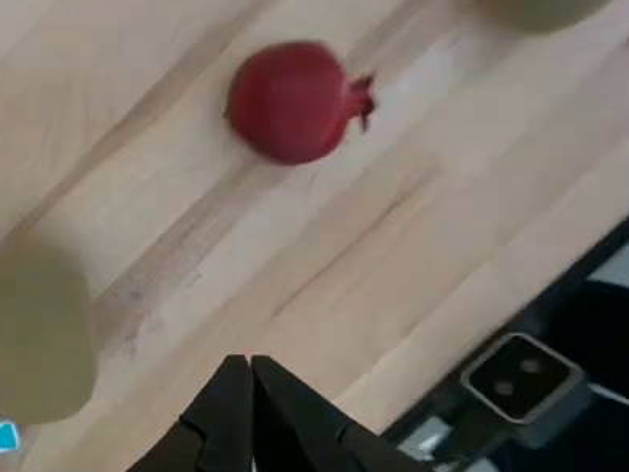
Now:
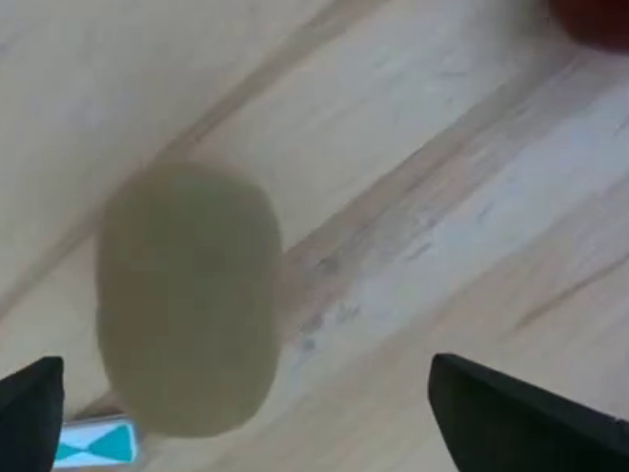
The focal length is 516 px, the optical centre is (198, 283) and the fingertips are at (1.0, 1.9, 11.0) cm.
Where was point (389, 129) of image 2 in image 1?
[158, 207]
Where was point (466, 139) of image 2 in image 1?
[209, 207]
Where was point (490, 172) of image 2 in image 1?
[229, 226]
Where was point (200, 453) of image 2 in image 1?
[69, 433]
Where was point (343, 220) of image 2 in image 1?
[139, 265]
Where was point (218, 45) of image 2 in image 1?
[32, 169]
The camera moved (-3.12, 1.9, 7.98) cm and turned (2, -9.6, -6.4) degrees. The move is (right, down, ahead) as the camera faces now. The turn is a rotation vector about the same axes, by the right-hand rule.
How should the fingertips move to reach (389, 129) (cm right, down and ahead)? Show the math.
In image 1: (158, 207)
Lens distortion: small
Corrected for the turn = (158, 207) rotated by (-2, 9.6, 6.4) degrees = (252, 226)
Disparity in x = 252 − 389 = -137 px
Pixels from centre = 252 − 198 = 54 px
Depth = (focal length × move right − pixels from centre × move ahead) ÷ disparity = (516 × (-3.12) − 54 × 7.98) ÷ (-137) = (-1609.92 − 430.92) ÷ (-137) = -2040.84 ÷ (-137) = 14.9 cm
Right of the camera = (x − centre x) × depth ÷ focal length = (389 − 198) × 14.9 ÷ 516 = 5.5 cm
Down from the camera = (y − centre y) × depth ÷ focal length = (129 − 283) × 14.9 ÷ 516 = -4.4 cm
Offset = (right, down, depth) − fingertips = (5.5, -4.4, 14.9) − (1.0, 1.9, 11.0) = (4.5, -6.3, 3.9) cm
Between the fingers? no
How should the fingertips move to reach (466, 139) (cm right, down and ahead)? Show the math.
In image 1: (209, 207)
Lens distortion: small
Corrected for the turn = (209, 207) rotated by (-2, 9.6, 6.4) degrees = (304, 231)
Disparity in x = 304 − 466 = -162 px
Pixels from centre = 304 − 198 = 106 px
Depth = (focal length × move right − pixels from centre × move ahead) ÷ disparity = (516 × (-3.12) − 106 × 7.98) ÷ (-162) = (-1609.92 − 845.88) ÷ (-162) = -2455.8 ÷ (-162) = 15.2 cm
Right of the camera = (x − centre x) × depth ÷ focal length = (466 − 198) × 15.2 ÷ 516 = 7.9 cm
Down from the camera = (y − centre y) × depth ÷ focal length = (139 − 283) × 15.2 ÷ 516 = -4.2 cm
Offset = (right, down, depth) − fingertips = (7.9, -4.2, 15.2) − (1.0, 1.9, 11.0) = (6.9, -6.1, 4.2) cm
Between the fingers? no
